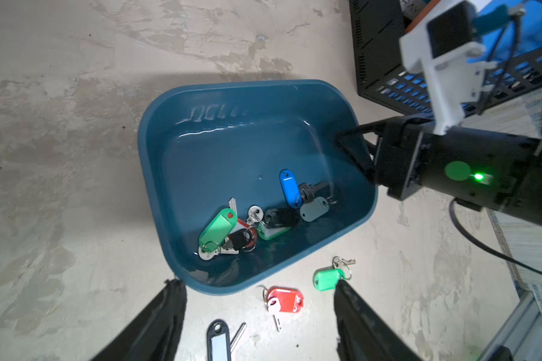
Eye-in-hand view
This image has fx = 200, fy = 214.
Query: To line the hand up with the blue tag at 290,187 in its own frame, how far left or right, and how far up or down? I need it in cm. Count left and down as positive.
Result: (-3.8, 4.2)
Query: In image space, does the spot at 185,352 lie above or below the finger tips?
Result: below
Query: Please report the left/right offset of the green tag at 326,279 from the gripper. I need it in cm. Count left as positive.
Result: -8.4
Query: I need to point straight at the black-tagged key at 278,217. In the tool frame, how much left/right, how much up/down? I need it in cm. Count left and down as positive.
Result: (-2.1, 6.3)
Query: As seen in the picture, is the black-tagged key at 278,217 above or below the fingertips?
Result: above
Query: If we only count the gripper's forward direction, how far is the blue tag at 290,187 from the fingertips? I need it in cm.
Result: 16.3
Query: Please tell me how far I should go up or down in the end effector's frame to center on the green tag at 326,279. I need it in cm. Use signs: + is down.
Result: 14.0
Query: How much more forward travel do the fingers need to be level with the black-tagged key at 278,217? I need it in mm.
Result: 133
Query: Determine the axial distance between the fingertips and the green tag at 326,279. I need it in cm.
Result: 11.2
